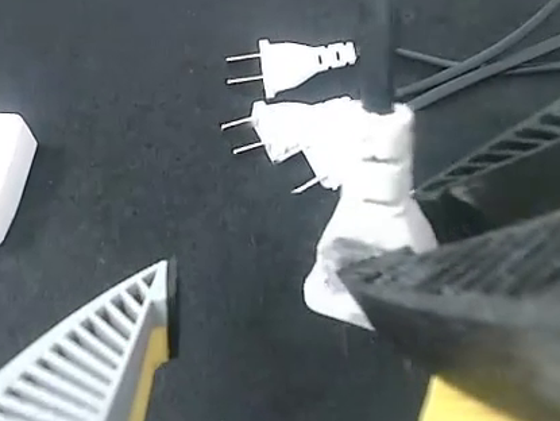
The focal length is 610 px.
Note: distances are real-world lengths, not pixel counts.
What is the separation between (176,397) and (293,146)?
11.5cm

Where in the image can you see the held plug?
(370,197)

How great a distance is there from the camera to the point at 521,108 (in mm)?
271

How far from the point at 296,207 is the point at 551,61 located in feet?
0.448

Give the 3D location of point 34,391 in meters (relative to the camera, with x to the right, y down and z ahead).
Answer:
(-0.036, 0.027, 0.089)

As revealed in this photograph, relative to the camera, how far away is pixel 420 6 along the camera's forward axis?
30.8cm

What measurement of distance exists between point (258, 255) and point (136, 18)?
0.515 feet

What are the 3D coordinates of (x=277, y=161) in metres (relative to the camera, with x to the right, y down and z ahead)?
(-0.001, -0.021, 0.261)

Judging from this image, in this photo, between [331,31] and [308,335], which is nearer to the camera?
[308,335]

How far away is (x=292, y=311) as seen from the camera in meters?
0.225

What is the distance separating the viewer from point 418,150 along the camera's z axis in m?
0.261

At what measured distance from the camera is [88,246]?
240 millimetres

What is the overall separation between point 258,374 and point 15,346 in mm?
89

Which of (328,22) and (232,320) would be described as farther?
(328,22)

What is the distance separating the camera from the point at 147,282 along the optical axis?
0.119m

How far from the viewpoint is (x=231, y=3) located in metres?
0.316

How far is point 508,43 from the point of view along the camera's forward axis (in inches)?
11.44
